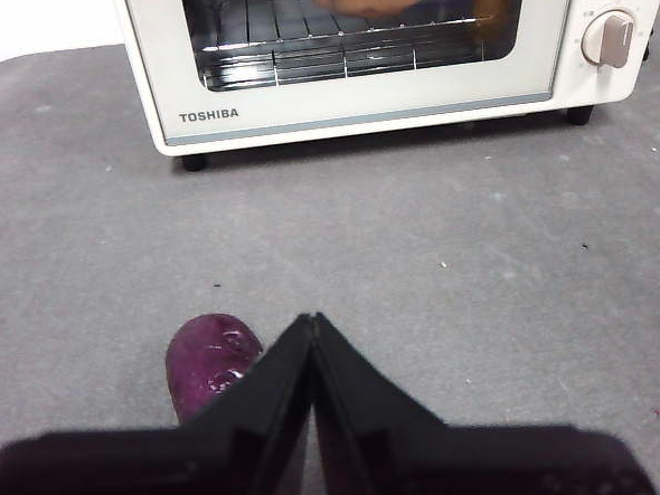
[INFO] lateral correction for the purple vegetable at 214,349: Left.
[INFO] the purple vegetable at 214,349 forward separation from the gripper tips along the tool axis: 7.4 centimeters.
